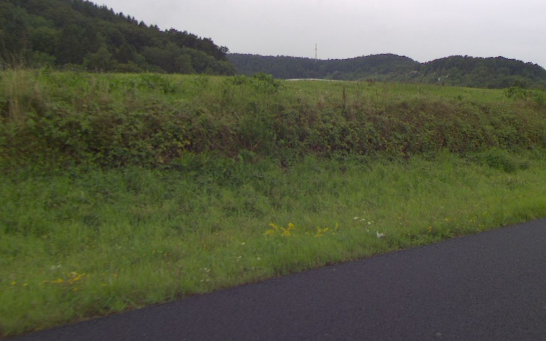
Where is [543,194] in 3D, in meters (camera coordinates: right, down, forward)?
(6.04, 0.52, 11.43)

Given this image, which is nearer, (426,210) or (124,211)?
(124,211)

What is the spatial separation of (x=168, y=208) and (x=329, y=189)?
11.4 ft

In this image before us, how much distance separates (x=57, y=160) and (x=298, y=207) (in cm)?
408

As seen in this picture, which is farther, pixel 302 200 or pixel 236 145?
pixel 236 145

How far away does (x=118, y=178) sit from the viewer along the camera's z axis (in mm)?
8655

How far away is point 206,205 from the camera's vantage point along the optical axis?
8.54m

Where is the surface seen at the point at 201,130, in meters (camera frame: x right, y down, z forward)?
(-1.41, -0.77, 10.38)

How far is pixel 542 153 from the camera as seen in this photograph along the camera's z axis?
58.2 ft

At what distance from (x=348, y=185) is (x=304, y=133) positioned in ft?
6.69

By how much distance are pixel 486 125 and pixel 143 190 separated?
40.3 ft

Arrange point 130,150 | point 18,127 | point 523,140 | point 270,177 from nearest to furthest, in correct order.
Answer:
point 18,127
point 130,150
point 270,177
point 523,140

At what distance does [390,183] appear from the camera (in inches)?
458

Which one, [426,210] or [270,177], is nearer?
[426,210]

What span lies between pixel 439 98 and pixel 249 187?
13.0 m

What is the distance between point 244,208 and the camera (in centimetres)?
901

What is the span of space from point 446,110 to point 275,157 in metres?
7.81

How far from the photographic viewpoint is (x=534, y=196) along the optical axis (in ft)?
35.7

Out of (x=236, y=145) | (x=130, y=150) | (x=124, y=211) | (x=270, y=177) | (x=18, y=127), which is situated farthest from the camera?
(x=236, y=145)

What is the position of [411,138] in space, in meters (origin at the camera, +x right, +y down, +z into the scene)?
(3.89, -0.85, 14.44)

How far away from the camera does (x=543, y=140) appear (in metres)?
18.9

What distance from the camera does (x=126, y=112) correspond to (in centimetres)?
986

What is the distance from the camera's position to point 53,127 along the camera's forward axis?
865 centimetres
